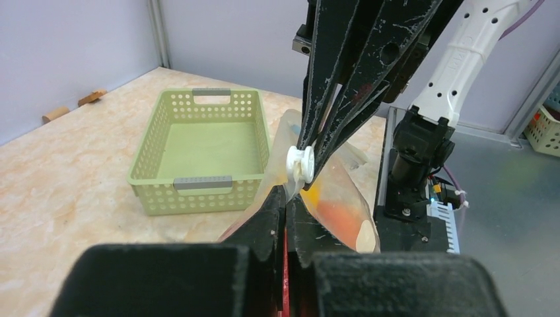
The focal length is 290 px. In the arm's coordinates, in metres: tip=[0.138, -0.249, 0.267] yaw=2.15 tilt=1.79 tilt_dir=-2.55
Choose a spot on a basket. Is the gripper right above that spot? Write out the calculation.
Basket: pixel (201, 158)
Where the gripper would land: below the picture
Error right in the picture ≈ -0.154 m
Error up in the picture ≈ 0.338 m
Picture right, in the arm's axes = (cos(yaw), sin(yaw)) = (cos(2.15), sin(2.15)) = (-0.547, 0.837)
Picture up, in the arm's axes = (-sin(yaw), cos(yaw)) = (-0.837, -0.547)
Move = error right · picture right + error up · picture up = -0.154 · (-0.547, 0.837) + 0.338 · (-0.837, -0.547) = (-0.199, -0.314) m
Target = tip + move = (0.138, -0.249) + (-0.199, -0.314) = (-0.061, -0.563) m
Distance to move = √((-0.199)² + (-0.314)²) = 0.372 m
Lined up (within 0.02 m)? 0.372 ≥ 0.02, so no
